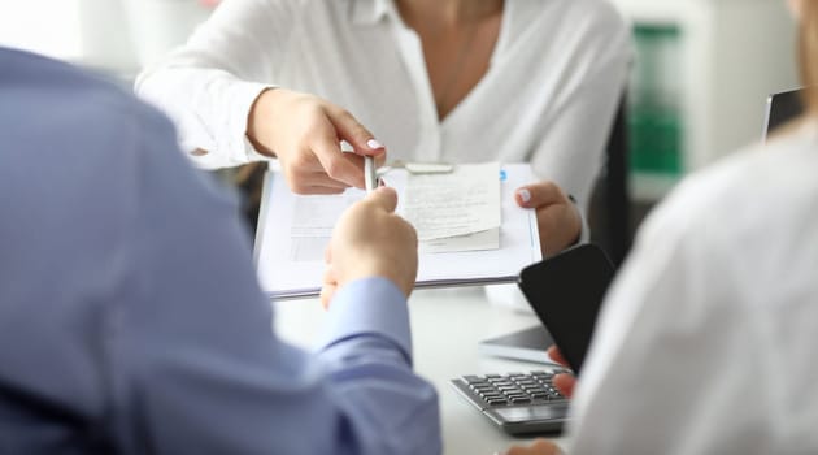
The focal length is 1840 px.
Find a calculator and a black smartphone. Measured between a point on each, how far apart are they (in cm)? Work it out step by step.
Calculator: at (517, 401), depth ≈ 140.2 cm
Black smartphone: at (569, 297), depth ≈ 136.4 cm
Difference across the image ≈ 8.8 cm
Depth difference = 140.2 - 136.4 = 3.8 cm
Straight-line distance = sqrt(difference across the image^2 + depth difference^2) = sqrt(8.8^2 + 3.8^2) = 9.6 cm
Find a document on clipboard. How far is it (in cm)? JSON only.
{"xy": [438, 245], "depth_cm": 147.8}
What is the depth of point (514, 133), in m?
1.942
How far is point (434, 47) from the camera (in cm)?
194.8
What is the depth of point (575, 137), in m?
1.914
